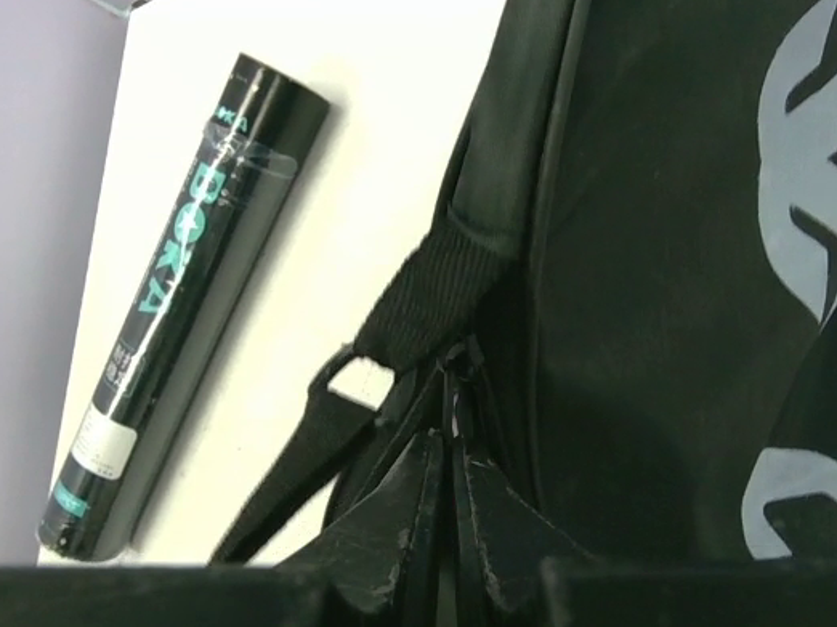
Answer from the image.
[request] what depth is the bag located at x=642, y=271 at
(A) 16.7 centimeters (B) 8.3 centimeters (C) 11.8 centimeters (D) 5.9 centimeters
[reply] (A)
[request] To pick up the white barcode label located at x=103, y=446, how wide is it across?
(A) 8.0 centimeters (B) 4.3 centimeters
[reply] (B)
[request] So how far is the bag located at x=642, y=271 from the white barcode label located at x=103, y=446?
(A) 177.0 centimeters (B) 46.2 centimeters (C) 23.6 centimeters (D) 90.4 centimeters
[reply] (B)
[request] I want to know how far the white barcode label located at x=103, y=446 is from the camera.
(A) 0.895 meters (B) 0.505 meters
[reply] (B)
